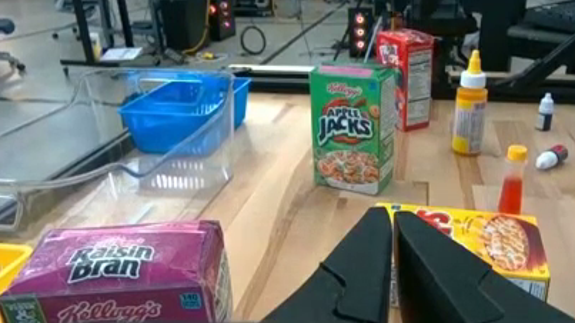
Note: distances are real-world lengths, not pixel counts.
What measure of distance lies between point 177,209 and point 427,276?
0.438m

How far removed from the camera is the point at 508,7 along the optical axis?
2.912 feet

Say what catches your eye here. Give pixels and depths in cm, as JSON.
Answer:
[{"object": "pink box", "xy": [117, 279], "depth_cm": 18.8}]

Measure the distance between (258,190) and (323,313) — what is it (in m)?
0.455

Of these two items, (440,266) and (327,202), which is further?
(327,202)

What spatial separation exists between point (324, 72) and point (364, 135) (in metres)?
0.075

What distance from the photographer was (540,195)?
0.458 metres

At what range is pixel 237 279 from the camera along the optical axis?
395mm

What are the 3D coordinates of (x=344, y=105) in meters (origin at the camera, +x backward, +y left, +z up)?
(-0.459, -0.058, 0.056)

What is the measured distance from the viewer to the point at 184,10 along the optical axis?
3444mm

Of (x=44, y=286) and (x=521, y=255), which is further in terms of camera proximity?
(x=521, y=255)

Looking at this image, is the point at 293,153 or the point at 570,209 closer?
the point at 570,209

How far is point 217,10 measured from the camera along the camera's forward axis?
12.103 ft

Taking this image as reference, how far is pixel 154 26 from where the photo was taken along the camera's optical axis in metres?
3.509

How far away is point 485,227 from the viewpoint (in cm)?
29.9

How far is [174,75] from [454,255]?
626mm

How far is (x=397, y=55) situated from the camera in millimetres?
597

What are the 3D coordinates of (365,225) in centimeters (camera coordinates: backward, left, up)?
(-9.5, -1.6, -1.3)
